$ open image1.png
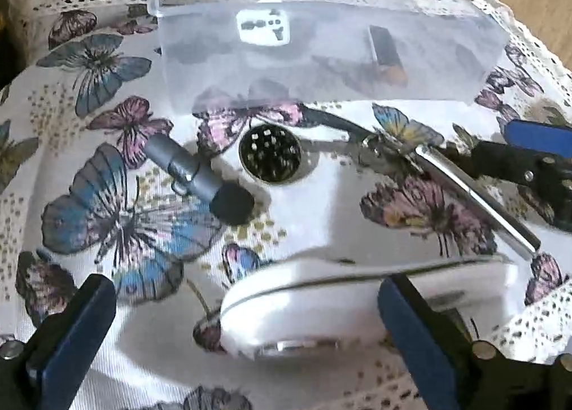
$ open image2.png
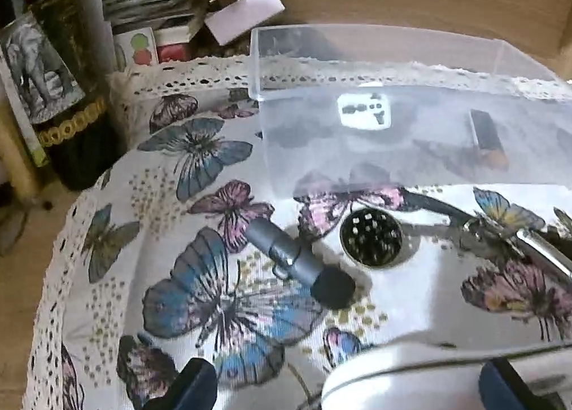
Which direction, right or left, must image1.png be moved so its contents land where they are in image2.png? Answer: right
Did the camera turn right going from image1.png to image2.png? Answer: no
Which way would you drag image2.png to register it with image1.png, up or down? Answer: up
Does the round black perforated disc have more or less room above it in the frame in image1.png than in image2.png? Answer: less
